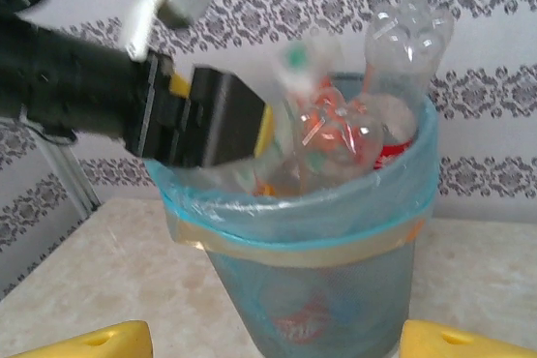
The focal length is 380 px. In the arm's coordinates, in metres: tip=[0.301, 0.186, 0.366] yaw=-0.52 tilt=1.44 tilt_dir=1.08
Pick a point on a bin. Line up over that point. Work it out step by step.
Bin: at (314, 268)
Spot straight below the gripper: below the image
Error right in the image ~ 0.004 m
Error up in the image ~ 0.160 m
Image right, in the arm's axes = (cos(yaw), sin(yaw)) = (cos(-0.52), sin(-0.52)) = (0.868, -0.497)
Image up, in the arm's axes = (-sin(yaw), cos(yaw)) = (0.497, 0.868)
Move = error right * image right + error up * image up = 0.004 * (0.868, -0.497) + 0.160 * (0.497, 0.868) = (0.083, 0.137) m
Target = tip + move = (0.301, 0.186) + (0.083, 0.137) = (0.384, 0.323) m
Distance to move = sqrt(0.083**2 + 0.137**2) = 0.160 m
Lined up before the move (within 0.02 m)? 0.160 >= 0.02, so no
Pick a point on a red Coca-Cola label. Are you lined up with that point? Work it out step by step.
Red Coca-Cola label: at (304, 326)
Spot straight below the gripper: below the image
Error right in the image ~ -0.018 m
Error up in the image ~ 0.176 m
Image right, in the arm's axes = (cos(yaw), sin(yaw)) = (cos(-0.52), sin(-0.52)) = (0.868, -0.497)
Image up, in the arm's axes = (-sin(yaw), cos(yaw)) = (0.497, 0.868)
Move = error right * image right + error up * image up = -0.018 * (0.868, -0.497) + 0.176 * (0.497, 0.868) = (0.072, 0.162) m
Target = tip + move = (0.301, 0.186) + (0.072, 0.162) = (0.373, 0.348) m
Distance to move = sqrt(0.072**2 + 0.162**2) = 0.177 m
Lined up (within 0.02 m)? 0.177 >= 0.02, so no
